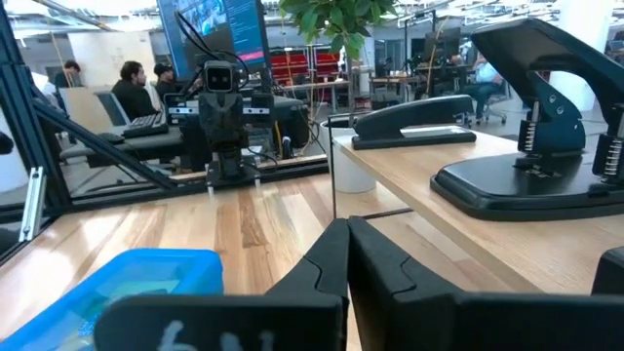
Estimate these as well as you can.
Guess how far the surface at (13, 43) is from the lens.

60.2cm

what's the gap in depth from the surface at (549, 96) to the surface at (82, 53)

319.6cm

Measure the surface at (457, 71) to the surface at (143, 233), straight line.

397.7cm

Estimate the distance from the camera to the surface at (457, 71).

372.9cm

